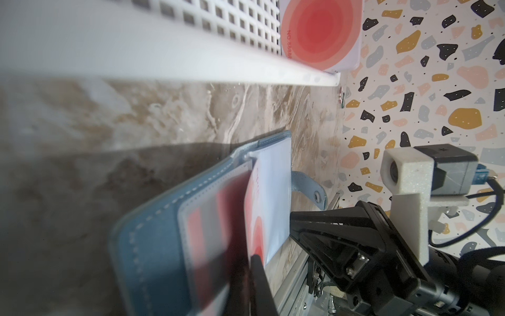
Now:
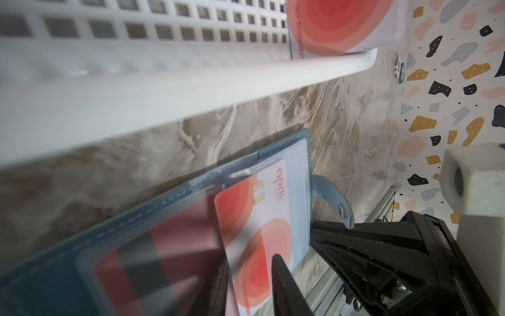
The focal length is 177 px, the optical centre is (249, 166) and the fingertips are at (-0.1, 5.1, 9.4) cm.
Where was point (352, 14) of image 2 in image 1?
[328, 45]
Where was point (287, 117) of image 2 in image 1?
[276, 117]
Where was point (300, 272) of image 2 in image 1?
[279, 259]
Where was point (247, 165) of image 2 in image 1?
[252, 150]
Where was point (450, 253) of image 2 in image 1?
[388, 228]
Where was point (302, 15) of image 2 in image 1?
[293, 37]
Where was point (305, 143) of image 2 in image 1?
[290, 141]
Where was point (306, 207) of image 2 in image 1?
[288, 198]
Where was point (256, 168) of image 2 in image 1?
[259, 154]
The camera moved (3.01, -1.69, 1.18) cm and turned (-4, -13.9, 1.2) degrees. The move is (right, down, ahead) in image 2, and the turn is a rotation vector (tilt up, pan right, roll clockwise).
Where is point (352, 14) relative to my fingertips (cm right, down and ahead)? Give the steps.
Match in image 1: (328, 45)
Lens distortion: small
Corrected for the turn = (328, 45) rotated by (4, 13.9, -1.2) degrees = (391, 1)
Parallax in x = 391 - 352 = 39 px
Pixels from centre = 391 - 249 = 142 px
Depth = (focal length * move right - pixels from centre * move ahead) / parallax = (177 * 3.01 - 142 * 1.18) / 39 = (532.77 - 167.56) / 39 = 365.21 / 39 = 9.4 cm
Right of the camera ≈ 5.4 cm
Down from the camera ≈ -7.5 cm
Offset = (right, down, depth) - fingertips = (5.4, -7.5, 9.4) - (-0.1, 5.1, 9.4) = (5.5, -12.6, 0.0) cm
Between the fingers? no
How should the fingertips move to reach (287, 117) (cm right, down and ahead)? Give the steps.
Match in image 1: (276, 117)
Lens distortion: small
Corrected for the turn = (276, 117) rotated by (4, 13.9, -1.2) degrees = (323, 98)
Parallax in x = 323 - 287 = 36 px
Pixels from centre = 323 - 249 = 74 px
Depth = (focal length * move right - pixels from centre * move ahead) / parallax = (177 * 3.01 - 74 * 1.18) / 36 = (532.77 - 87.32) / 36 = 445.45 / 36 = 12.4 cm
Right of the camera ≈ 2.6 cm
Down from the camera ≈ -3.2 cm
Offset = (right, down, depth) - fingertips = (2.6, -3.2, 12.4) - (-0.1, 5.1, 9.4) = (2.7, -8.3, 3.0) cm
Between the fingers? no
